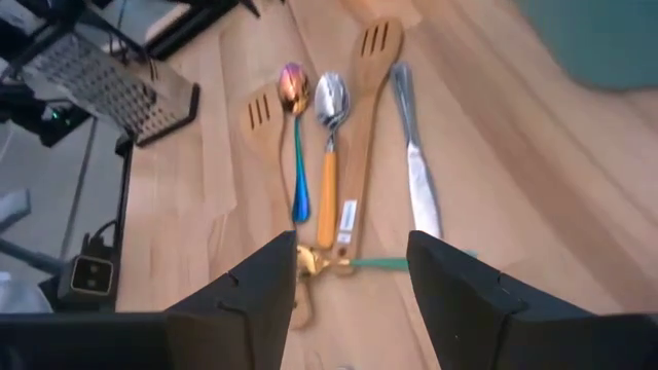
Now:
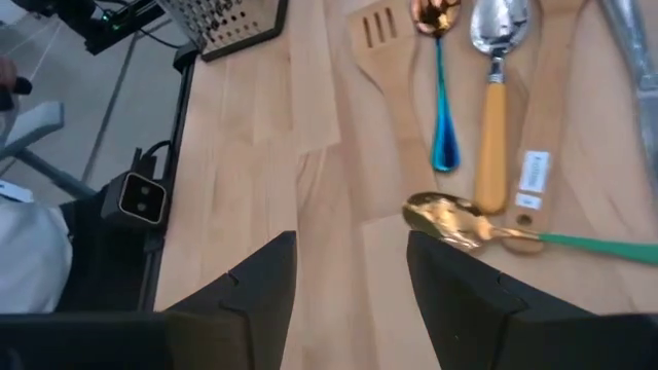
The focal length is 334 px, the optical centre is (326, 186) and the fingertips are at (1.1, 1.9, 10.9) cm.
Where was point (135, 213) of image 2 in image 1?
[86, 289]
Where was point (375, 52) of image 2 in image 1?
[256, 131]
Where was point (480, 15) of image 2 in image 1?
[319, 98]
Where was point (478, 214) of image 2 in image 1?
[314, 252]
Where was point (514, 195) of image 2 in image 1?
[337, 234]
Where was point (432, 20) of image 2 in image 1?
[293, 102]
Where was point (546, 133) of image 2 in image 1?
[355, 186]
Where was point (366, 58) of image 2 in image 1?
[250, 136]
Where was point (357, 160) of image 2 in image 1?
[247, 220]
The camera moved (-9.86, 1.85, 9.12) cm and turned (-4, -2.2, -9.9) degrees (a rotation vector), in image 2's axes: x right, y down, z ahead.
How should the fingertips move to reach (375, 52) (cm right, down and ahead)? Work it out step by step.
In image 1: (256, 131)
Lens distortion: small
With the camera's turn undone = (256, 131) rotated by (4, 2.2, 9.9) degrees = (281, 97)
Shift in x = 281 - 375 = -94 px
Pixels from centre = 281 - 326 = -45 px
Depth = (focal length × move right - pixels from centre × move ahead) / shift = (334 × (-9.86) - (-45) × 9.12) / (-94) = (-3293.24 - (-410.4)) / (-94) = -2882.84 / (-94) = 30.7 cm
Right of the camera = (x - centre x) × depth / focal length = (375 - 326) × 30.7 / 334 = 4.5 cm
Down from the camera = (y - centre y) × depth / focal length = (52 - 186) × 30.7 / 334 = -12.3 cm
From the fingertips = (right, down, depth) - fingertips = (4.5, -12.3, 30.7) - (1.1, 1.9, 10.9) = (3.4, -14.2, 19.8) cm
Between the fingers? no
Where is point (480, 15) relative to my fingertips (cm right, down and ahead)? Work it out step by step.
In image 1: (319, 98)
Lens distortion: small
With the camera's turn undone = (319, 98) rotated by (4, 2.2, 9.9) degrees = (349, 74)
Shift in x = 349 - 480 = -131 px
Pixels from centre = 349 - 326 = 23 px
Depth = (focal length × move right - pixels from centre × move ahead) / shift = (334 × (-9.86) - 23 × 9.12) / (-131) = (-3293.24 - 209.76) / (-131) = -3503 / (-131) = 26.7 cm
Right of the camera ≈ 12.5 cm
Down from the camera ≈ -13.8 cm
From the fingertips = (right, down, depth) - fingertips = (12.5, -13.8, 26.7) - (1.1, 1.9, 10.9) = (11.4, -15.7, 15.8) cm
Between the fingers? no
